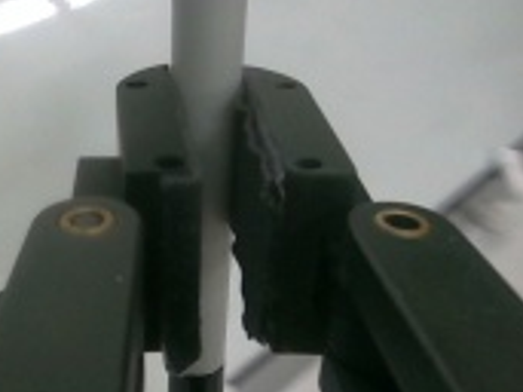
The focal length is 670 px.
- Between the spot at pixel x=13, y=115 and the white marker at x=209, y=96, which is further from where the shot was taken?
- the spot at pixel x=13, y=115
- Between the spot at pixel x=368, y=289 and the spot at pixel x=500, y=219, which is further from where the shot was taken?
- the spot at pixel x=500, y=219
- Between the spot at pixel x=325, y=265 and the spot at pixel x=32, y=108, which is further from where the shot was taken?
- the spot at pixel x=32, y=108
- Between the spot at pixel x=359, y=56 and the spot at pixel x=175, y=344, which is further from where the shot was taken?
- the spot at pixel x=359, y=56
